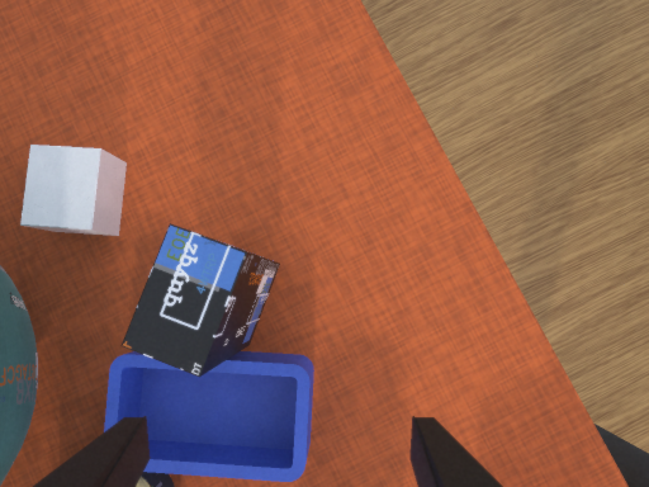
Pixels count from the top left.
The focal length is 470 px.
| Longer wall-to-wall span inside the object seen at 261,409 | 11.0 cm |
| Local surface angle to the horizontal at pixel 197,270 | 0 deg |
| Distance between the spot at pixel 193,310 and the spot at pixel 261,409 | 13.1 cm |
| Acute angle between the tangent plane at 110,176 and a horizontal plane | 90 deg |
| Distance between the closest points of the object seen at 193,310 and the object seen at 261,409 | 0.4 cm |
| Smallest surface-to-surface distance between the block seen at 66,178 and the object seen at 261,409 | 8.3 cm |
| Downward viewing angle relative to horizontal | 84 deg |
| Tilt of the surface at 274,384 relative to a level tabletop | 0 deg |
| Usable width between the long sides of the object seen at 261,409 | 5.4 cm |
